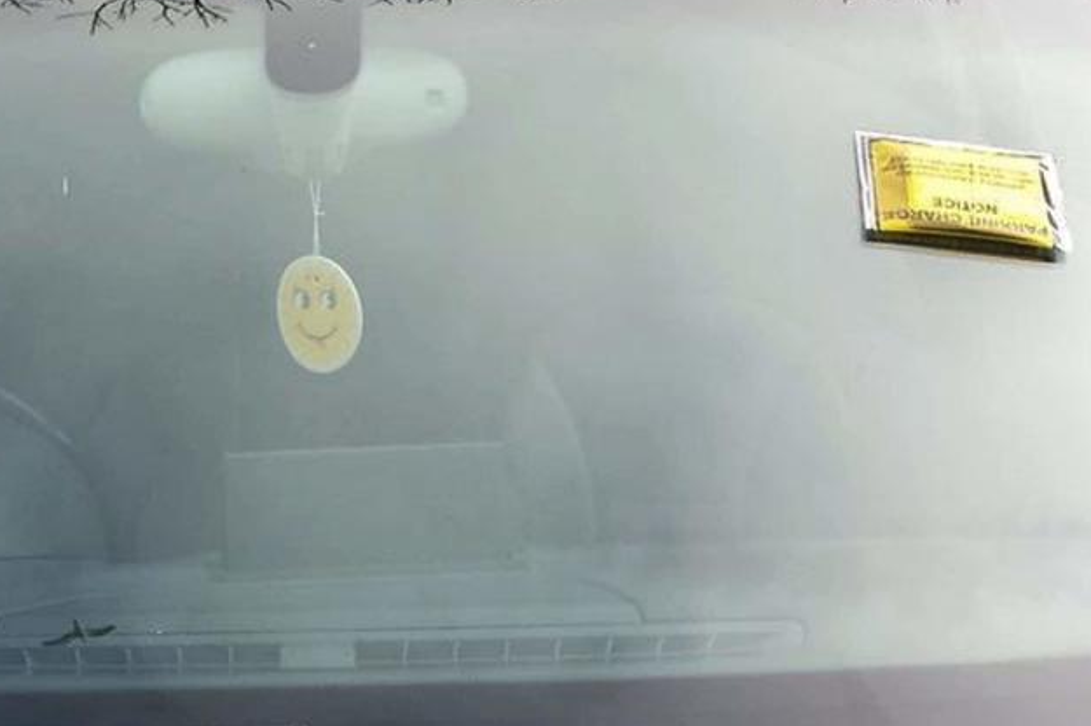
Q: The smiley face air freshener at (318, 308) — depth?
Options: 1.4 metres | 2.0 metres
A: 2.0 metres
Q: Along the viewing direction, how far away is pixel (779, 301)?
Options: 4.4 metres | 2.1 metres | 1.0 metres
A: 2.1 metres
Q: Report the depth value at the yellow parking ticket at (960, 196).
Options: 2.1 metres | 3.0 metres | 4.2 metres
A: 2.1 metres
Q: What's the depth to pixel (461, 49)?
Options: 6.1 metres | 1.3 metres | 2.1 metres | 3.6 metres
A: 2.1 metres
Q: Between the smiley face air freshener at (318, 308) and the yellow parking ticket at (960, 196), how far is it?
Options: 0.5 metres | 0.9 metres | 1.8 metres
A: 0.5 metres
